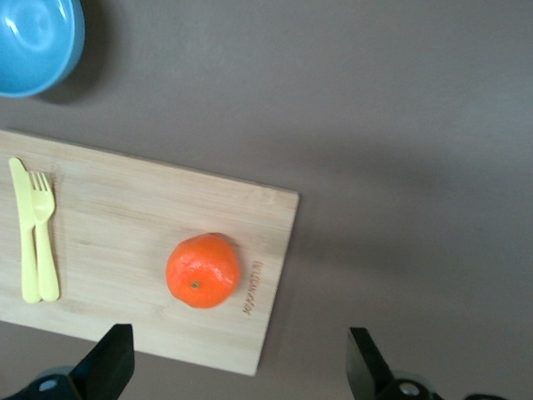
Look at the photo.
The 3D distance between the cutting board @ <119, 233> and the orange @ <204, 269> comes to 0.117 meters.
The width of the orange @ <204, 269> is 0.075 meters.
